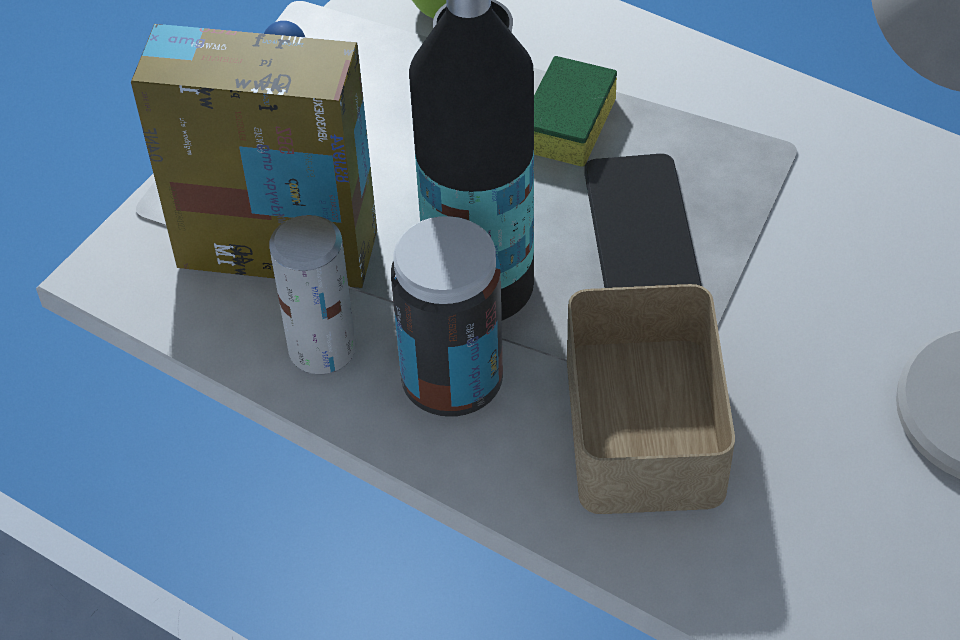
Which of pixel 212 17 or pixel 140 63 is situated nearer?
pixel 140 63

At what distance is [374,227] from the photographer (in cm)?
143.2

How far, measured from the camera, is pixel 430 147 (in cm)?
124.3

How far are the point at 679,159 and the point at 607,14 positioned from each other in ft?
0.641

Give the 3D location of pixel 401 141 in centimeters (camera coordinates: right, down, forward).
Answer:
(-6.8, -15.4, 151.1)

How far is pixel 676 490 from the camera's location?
1250 millimetres

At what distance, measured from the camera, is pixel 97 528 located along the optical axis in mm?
2368

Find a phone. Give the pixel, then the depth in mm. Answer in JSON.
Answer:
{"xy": [640, 222], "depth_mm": 1435}

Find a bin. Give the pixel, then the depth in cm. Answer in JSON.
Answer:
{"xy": [648, 399], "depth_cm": 133.0}

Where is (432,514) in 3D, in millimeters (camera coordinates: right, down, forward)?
(-35, 145, 1301)

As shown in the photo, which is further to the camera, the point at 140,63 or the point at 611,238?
the point at 611,238

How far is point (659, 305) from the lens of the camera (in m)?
1.329

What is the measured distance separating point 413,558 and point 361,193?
1.051m

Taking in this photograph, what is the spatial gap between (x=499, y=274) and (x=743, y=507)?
0.812 ft

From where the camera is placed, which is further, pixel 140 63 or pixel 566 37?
pixel 566 37

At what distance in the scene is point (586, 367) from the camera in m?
1.350

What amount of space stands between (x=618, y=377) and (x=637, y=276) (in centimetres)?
9.9

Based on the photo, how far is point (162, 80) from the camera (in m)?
1.262

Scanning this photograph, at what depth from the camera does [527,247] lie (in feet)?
4.412
